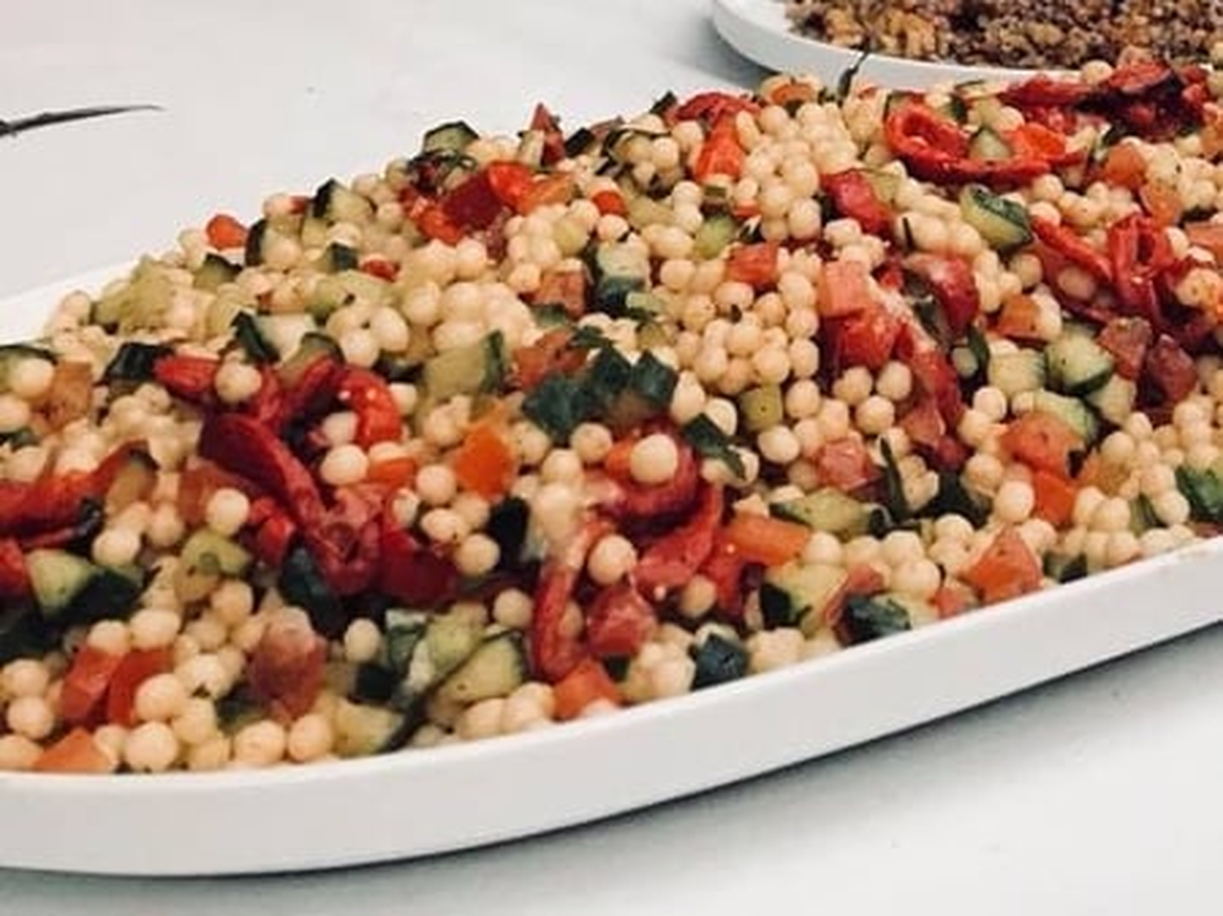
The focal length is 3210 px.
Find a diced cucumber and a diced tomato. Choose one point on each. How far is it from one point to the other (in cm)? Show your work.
Diced cucumber: at (827, 512), depth: about 58.5 cm
Diced tomato: at (765, 539), depth: about 57.2 cm
Difference in the image plane: about 1.3 cm
Depth difference = 58.5 - 57.2 = 1.3 cm
Straight-line distance = sqrt(difference in the image plane^2 + depth difference^2) = sqrt(1.3^2 + 1.3^2) = 1.8 cm
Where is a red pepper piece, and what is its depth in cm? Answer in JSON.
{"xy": [555, 602], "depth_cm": 54.9}
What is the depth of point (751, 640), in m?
0.558
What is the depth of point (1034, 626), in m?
0.552
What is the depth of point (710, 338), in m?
0.600
